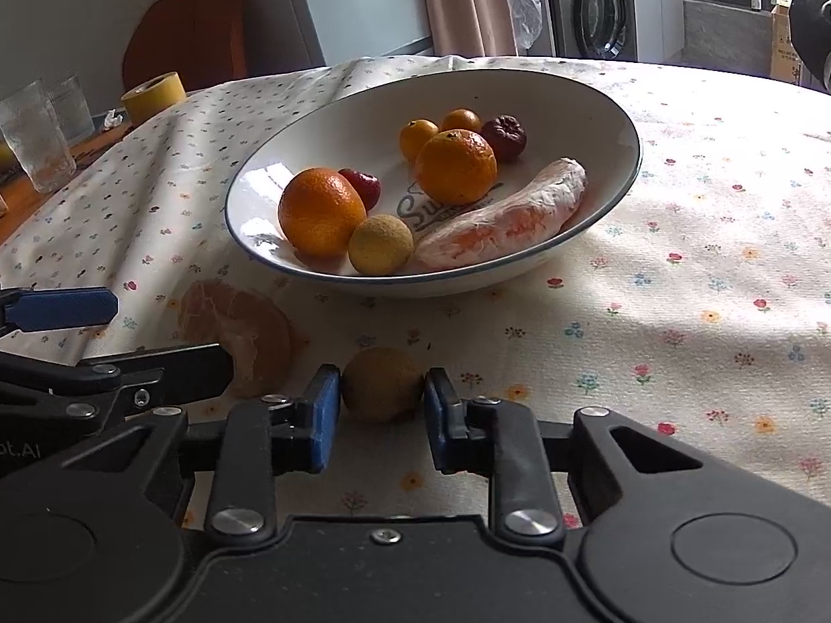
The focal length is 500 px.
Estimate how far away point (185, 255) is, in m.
0.283
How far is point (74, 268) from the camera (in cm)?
31.0
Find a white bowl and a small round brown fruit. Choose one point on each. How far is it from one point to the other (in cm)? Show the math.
White bowl: at (569, 119), depth: about 25.5 cm
Small round brown fruit: at (506, 134), depth: about 25.7 cm
Gap across the image: about 3.8 cm
Depth gap = 25.7 - 25.5 = 0.2 cm
Total distance = sqrt(gap across the image^2 + depth gap^2) = sqrt(3.8^2 + 0.2^2) = 3.8 cm
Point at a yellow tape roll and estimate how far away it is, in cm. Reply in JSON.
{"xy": [156, 95], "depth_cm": 53.7}
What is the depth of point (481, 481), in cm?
14.1
